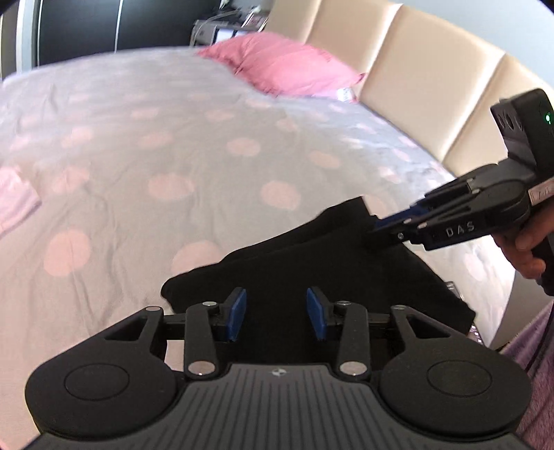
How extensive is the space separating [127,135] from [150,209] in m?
0.217

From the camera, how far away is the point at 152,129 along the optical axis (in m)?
0.444

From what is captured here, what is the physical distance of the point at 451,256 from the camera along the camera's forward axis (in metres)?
0.434

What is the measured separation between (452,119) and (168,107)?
882mm

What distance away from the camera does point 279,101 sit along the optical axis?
711 mm

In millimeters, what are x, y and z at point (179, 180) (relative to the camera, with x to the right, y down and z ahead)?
(-150, -75, 364)

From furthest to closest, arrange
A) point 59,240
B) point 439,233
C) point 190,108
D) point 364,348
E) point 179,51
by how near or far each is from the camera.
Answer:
point 179,51
point 190,108
point 59,240
point 439,233
point 364,348

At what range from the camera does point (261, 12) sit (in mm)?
1275

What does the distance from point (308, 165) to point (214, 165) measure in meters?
0.183

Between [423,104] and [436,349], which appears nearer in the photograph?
[436,349]

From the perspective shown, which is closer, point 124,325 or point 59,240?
point 124,325

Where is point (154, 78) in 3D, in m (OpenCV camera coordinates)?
(-0.406, -0.496, 0.661)

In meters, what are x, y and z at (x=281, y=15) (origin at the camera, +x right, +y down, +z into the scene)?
(0.014, -1.269, 1.128)

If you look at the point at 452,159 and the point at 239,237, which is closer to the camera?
the point at 239,237

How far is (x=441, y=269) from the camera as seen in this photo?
39.9 cm

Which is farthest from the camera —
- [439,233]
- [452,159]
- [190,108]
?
[452,159]

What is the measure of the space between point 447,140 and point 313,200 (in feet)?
2.218

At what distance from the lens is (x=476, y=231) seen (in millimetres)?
148

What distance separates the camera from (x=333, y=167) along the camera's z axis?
1.687 feet

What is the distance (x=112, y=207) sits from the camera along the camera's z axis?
11.56 inches

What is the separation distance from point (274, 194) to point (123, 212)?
0.226m

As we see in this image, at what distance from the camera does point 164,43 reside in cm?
156.1

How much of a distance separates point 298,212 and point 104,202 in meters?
0.285
